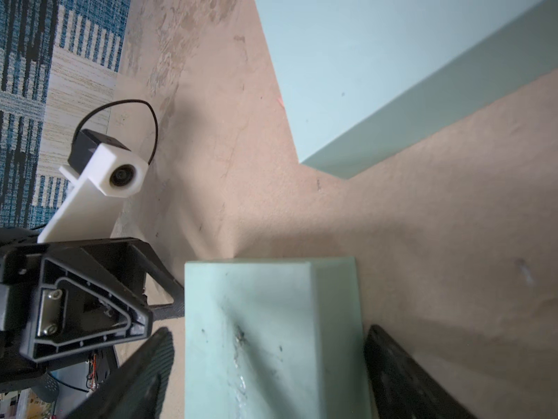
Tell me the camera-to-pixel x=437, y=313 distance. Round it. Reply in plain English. About 0.09 m.
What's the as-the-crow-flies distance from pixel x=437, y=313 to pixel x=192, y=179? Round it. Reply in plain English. They're about 0.20 m apart.
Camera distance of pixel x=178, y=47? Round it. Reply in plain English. The camera is 0.27 m from pixel x=178, y=47.
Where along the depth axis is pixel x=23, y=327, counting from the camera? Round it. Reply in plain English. 0.14 m, roughly.
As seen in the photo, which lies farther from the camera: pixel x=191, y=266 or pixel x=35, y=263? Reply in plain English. Farther: pixel x=35, y=263
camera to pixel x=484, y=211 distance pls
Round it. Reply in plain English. That's 0.08 m.
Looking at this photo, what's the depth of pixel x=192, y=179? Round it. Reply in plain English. Pixel x=192, y=179 sits about 0.22 m away.
